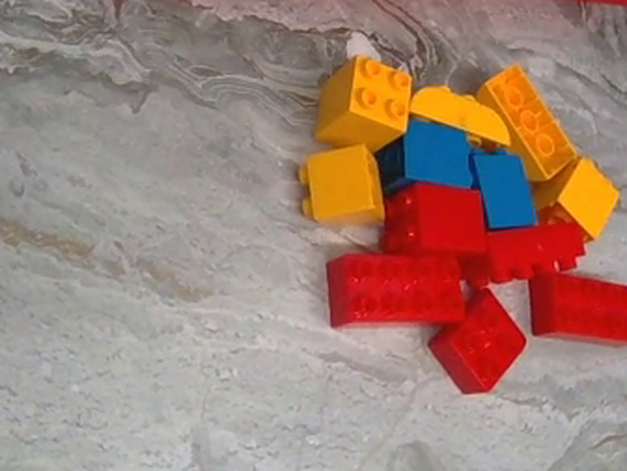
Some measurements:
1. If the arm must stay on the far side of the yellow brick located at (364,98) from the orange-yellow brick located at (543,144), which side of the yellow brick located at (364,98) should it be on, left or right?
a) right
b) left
b
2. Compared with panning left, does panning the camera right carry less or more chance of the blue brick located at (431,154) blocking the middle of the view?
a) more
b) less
a
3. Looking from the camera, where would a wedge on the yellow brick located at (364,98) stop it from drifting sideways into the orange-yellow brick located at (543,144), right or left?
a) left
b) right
b
